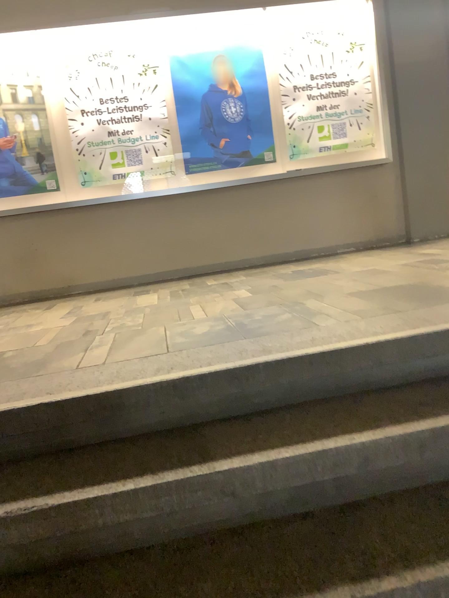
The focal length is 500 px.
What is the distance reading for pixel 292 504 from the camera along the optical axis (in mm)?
1265

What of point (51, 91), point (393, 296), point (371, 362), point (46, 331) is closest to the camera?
point (371, 362)

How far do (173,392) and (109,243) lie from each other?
3.21 metres

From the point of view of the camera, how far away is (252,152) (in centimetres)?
451

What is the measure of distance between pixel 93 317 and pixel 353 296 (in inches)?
57.5

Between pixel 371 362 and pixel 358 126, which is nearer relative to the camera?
pixel 371 362

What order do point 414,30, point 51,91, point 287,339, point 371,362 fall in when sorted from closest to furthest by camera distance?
point 371,362 < point 287,339 < point 51,91 < point 414,30

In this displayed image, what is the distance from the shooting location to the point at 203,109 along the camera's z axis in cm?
441

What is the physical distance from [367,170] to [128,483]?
164 inches

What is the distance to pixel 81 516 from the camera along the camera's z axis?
1.17m

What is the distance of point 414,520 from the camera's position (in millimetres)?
1158

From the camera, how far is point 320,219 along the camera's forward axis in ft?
15.4

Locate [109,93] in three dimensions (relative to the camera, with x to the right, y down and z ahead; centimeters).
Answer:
(-98, -171, 428)

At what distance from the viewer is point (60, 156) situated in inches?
169

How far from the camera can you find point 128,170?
14.3 feet

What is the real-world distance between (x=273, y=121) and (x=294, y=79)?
1.37 ft

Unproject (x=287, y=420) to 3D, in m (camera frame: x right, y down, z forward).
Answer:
(0.18, 0.36, 1.41)

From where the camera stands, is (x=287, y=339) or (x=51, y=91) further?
(x=51, y=91)

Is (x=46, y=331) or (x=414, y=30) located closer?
(x=46, y=331)

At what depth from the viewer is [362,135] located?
4.61 meters

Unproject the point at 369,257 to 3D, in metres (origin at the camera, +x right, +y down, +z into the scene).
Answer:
(1.15, -0.28, 3.94)

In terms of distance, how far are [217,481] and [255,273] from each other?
303 cm

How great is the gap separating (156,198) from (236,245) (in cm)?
84
